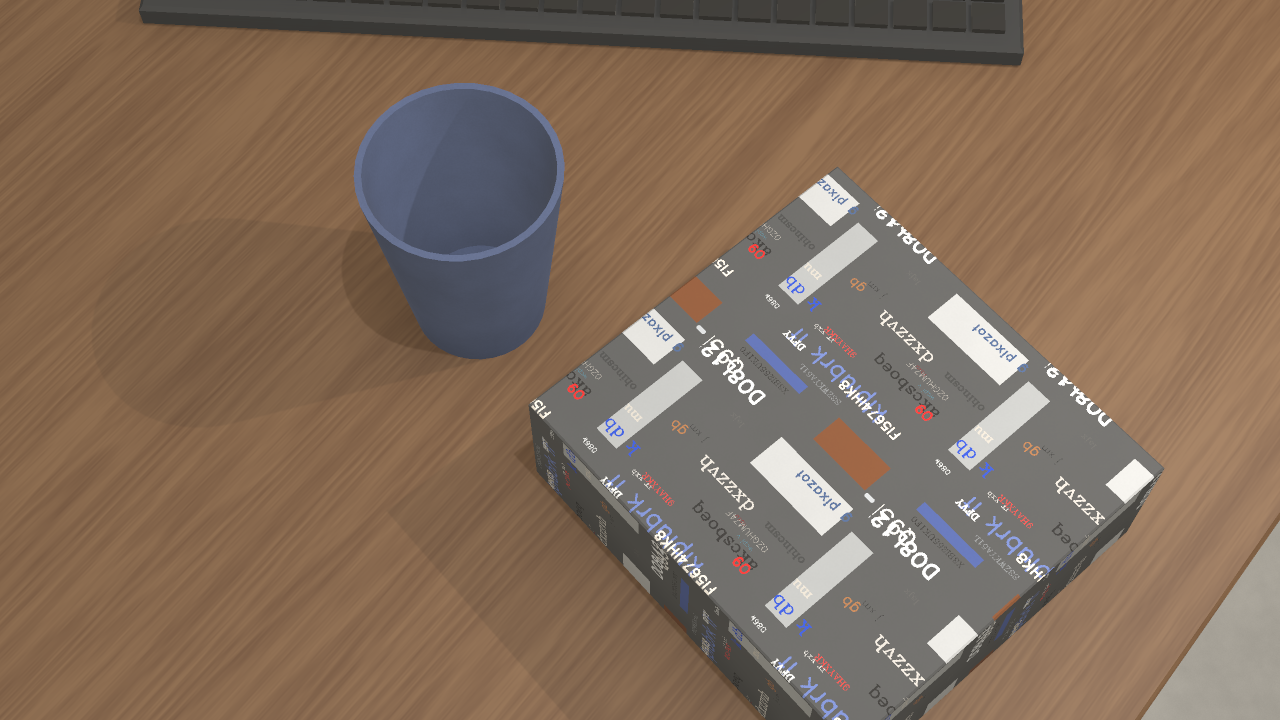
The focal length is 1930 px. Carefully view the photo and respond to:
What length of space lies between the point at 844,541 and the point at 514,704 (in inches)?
6.18

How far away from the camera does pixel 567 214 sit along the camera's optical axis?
913mm

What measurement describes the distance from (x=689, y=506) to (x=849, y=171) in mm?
228

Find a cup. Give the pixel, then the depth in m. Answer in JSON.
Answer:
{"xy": [463, 202], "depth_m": 0.873}

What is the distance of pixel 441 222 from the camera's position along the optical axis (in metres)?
0.878

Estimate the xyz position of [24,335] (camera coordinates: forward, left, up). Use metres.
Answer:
(0.884, 0.281, 0.011)

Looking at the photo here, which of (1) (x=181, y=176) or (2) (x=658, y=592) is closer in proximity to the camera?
(2) (x=658, y=592)

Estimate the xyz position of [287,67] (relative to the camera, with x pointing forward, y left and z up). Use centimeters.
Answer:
(95.1, 17.3, 14.4)

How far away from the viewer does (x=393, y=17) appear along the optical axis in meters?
0.947

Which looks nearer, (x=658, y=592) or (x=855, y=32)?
(x=658, y=592)

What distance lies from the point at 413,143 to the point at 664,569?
212 mm

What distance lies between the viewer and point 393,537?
0.839 meters

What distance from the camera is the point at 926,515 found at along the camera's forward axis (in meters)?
0.768

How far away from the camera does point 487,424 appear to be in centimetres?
86.4

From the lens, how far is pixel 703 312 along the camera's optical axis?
0.809 meters

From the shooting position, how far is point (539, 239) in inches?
31.16

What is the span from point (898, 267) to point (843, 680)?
18.3 centimetres

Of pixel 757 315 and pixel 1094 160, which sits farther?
pixel 1094 160
